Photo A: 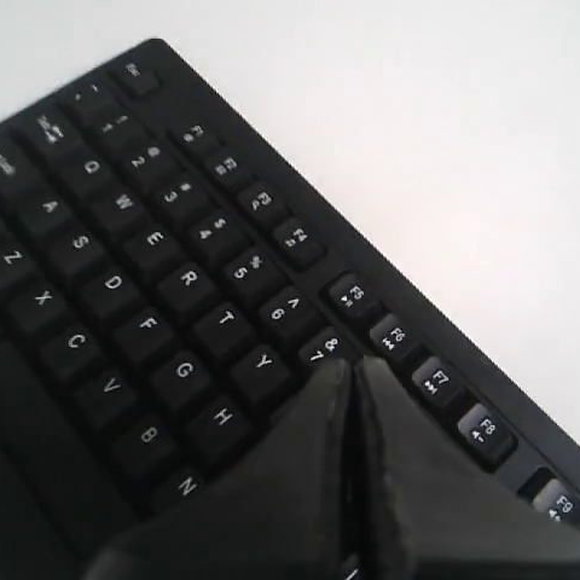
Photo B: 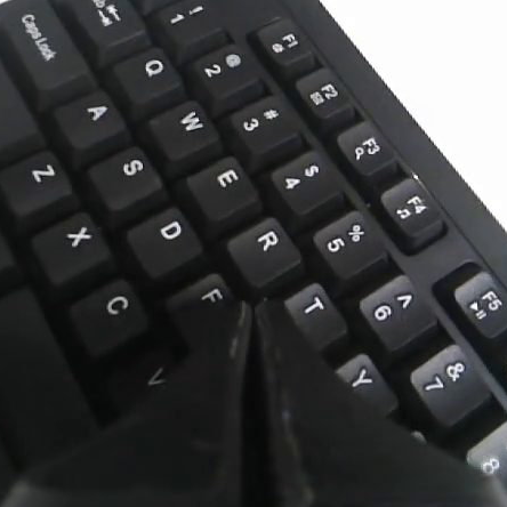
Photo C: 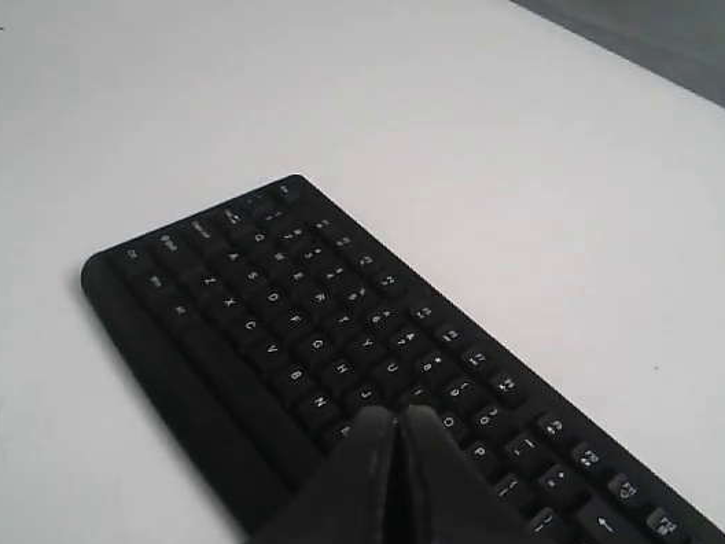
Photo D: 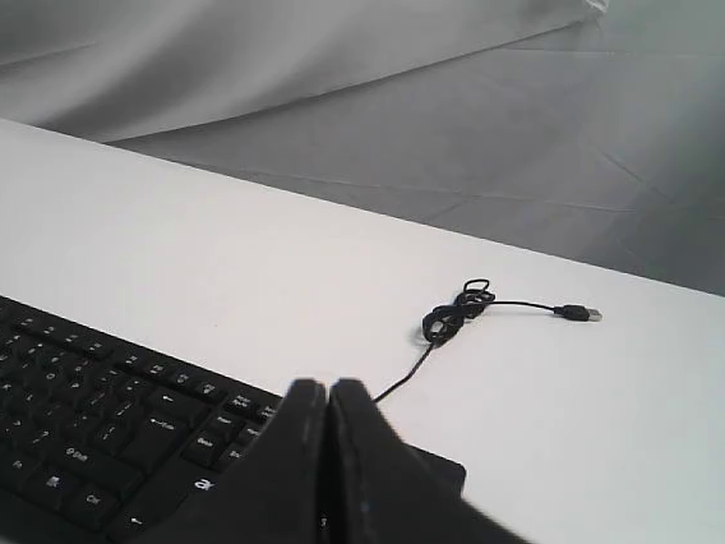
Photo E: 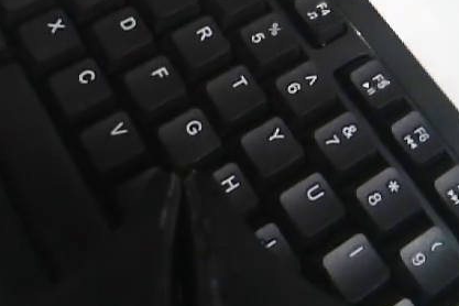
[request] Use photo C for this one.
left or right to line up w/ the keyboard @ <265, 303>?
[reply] Left
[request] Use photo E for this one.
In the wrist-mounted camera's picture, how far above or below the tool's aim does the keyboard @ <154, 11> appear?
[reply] 1.5 in up
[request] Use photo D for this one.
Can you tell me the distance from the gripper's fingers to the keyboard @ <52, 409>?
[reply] 11.1 in
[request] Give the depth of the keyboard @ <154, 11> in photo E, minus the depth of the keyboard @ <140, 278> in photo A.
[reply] -1.1 in
